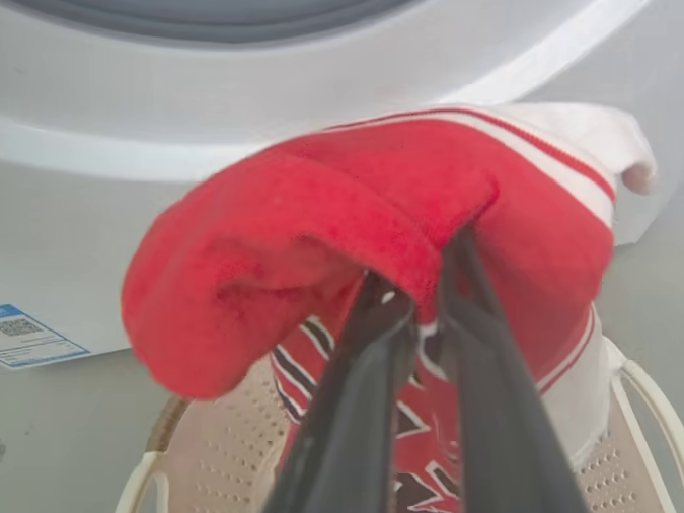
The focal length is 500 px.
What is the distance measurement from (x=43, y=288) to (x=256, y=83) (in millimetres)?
223

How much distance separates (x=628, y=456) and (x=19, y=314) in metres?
0.43

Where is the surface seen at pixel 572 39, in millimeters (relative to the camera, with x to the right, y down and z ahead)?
(124, -119, 248)

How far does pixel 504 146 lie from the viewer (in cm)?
9.8

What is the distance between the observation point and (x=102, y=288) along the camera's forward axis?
15.54 inches

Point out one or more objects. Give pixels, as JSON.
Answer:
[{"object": "basket", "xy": [654, 485]}]

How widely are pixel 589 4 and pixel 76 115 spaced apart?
276 mm

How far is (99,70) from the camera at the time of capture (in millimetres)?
259

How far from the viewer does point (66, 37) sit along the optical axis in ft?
0.79

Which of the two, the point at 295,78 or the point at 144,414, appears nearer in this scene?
the point at 295,78

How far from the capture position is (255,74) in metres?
0.27

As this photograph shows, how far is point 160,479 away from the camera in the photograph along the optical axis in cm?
31.7

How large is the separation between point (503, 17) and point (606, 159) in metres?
0.17

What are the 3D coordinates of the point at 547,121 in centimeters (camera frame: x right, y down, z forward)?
(5.0, -3.3, 11.3)

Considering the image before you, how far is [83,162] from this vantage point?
0.29 metres

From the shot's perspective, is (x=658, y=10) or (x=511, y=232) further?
(x=658, y=10)

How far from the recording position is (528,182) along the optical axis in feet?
0.31

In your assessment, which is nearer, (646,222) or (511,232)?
(511,232)
